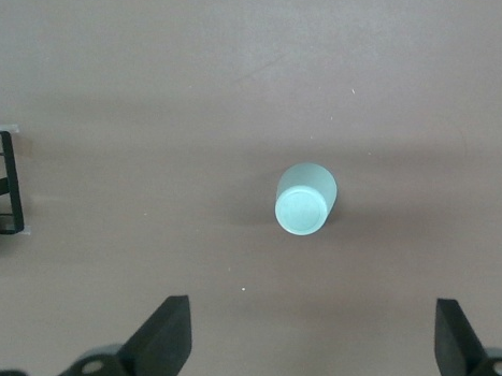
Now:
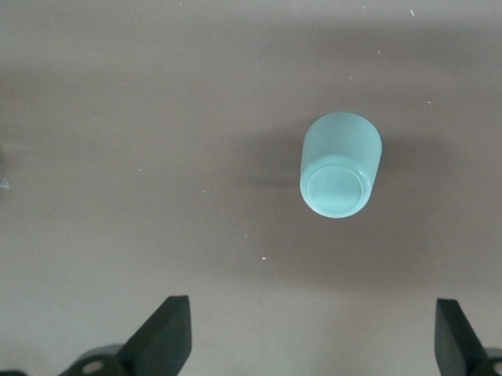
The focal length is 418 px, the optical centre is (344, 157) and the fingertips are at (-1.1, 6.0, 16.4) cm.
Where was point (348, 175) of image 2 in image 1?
[311, 200]
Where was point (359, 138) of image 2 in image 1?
[319, 178]
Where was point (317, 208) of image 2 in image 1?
[287, 227]
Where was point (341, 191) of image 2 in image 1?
[305, 213]
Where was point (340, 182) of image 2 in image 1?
[304, 205]
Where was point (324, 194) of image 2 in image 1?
[292, 215]
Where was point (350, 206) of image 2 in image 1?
[312, 224]
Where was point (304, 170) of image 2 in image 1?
[278, 199]
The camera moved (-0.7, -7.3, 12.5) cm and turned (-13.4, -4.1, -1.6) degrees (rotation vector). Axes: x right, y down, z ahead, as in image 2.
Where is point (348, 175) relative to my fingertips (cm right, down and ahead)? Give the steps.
Same point in image 1: (311, 200)
Lens distortion: small
With the camera's turn undone = (311, 200) rotated by (13.4, 4.1, 1.6) degrees = (341, 101)
Shift in y = 101 - 175 = -74 px
Pixels from centre = 101 - 157 = -56 px
Depth = (focal length * move down - pixels from centre * move ahead) / shift = (418 * (-7.3) - (-56) * 12.5) / (-74) = (-3051.4 - (-700)) / (-74) = -2351.4 / (-74) = 31.8 cm
Right of the camera = (x - centre x) * depth / focal length = (348 - 344) * 31.8 / 418 = 0.3 cm
Down from the camera = (y - centre y) * depth / focal length = (175 - 157) * 31.8 / 418 = 1.4 cm
From the fingertips = (right, down, depth) - fingertips = (0.3, 1.4, 31.8) - (-1.1, 6.0, 16.4) = (1.4, -4.6, 15.4) cm
Between the fingers? no
